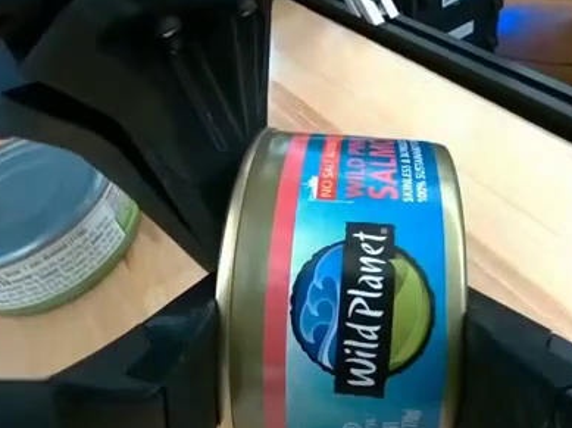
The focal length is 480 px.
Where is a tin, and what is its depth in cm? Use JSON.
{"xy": [24, 227], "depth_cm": 18.4}
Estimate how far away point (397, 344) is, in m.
0.081
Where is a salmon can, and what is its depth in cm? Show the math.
Pixel: (344, 262)
Edge pixels: (219, 299), (465, 299)
Size in pixels = 465 - 219 = 246 px
Actual size: about 4.3 cm
Distance from the camera = focal length * actual size / size in pixels = 480 * 4.3 / 246 = 8.4 cm
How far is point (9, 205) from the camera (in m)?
0.195
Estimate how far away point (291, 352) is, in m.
0.081
